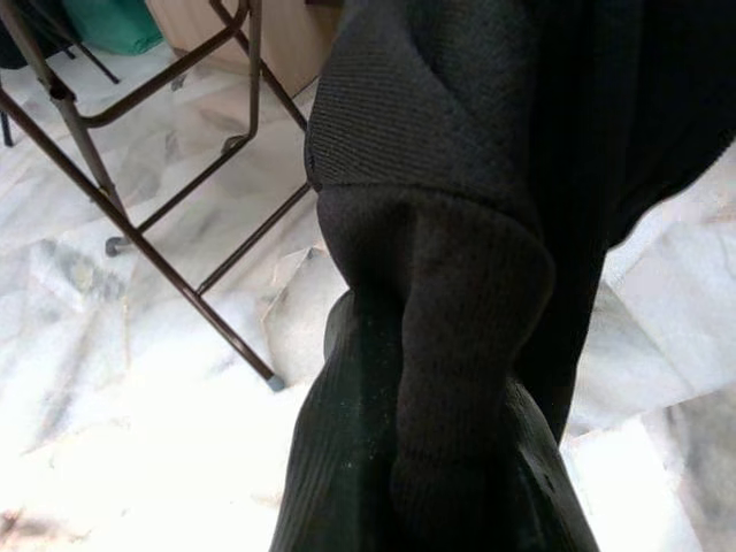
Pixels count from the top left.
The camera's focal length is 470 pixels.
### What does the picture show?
Black fabric hangs in front of dark gripper fingers, above a pale marble-look floor with brown metal folding legs to the left.

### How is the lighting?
It's bright overall, with the floor washed out near the bottom left.

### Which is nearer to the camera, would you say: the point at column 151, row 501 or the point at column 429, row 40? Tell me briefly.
The point at column 429, row 40 is closer.

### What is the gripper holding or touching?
It appears to be holding a piece of black fabric.

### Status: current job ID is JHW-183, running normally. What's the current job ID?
The current job ID is JHW-183.

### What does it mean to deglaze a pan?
Loosening browned bits with liquid

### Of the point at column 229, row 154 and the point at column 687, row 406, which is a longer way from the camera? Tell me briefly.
That's the point at column 229, row 154.

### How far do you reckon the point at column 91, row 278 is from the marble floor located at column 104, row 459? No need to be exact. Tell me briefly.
Roughly 46cm in a straight line.

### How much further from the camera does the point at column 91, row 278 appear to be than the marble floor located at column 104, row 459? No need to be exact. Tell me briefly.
by 26cm

